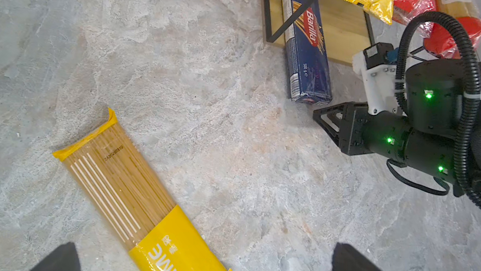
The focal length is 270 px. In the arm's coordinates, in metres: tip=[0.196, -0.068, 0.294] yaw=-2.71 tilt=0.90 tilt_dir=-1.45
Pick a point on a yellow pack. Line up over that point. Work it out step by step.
Yellow pack: pixel (140, 213)
Going straight down, the gripper lands at: (127, 223)
Error right in the image ≈ 0.014 m
Error up in the image ≈ 0.010 m
Image right, in the arm's axes = (cos(yaw), sin(yaw)) = (cos(-2.71), sin(-2.71)) = (-0.908, -0.418)
Image up, in the arm's axes = (-sin(yaw), cos(yaw)) = (0.418, -0.908)
Move = error right * image right + error up * image up = 0.014 * (-0.908, -0.418) + 0.010 * (0.418, -0.908) = (-0.009, -0.015) m
Goal = tip + move = (0.196, -0.068) + (-0.009, -0.015) = (0.187, -0.083) m
Length of the move = sqrt((-0.009)^2 + (-0.015)^2) = 0.017 m
Lined up already (within 0.02 m)? 0.017 < 0.02, so yes
